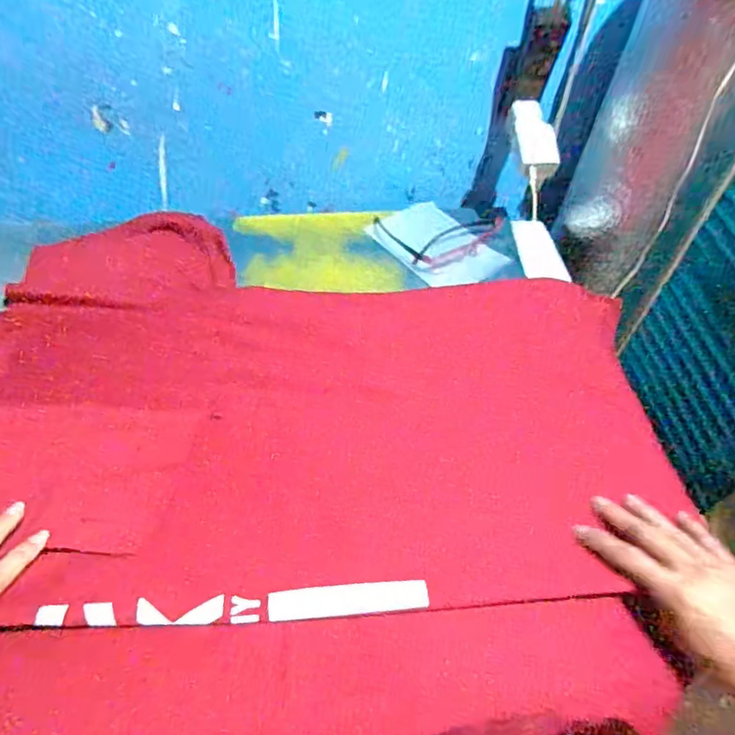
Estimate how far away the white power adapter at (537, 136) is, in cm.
69.2
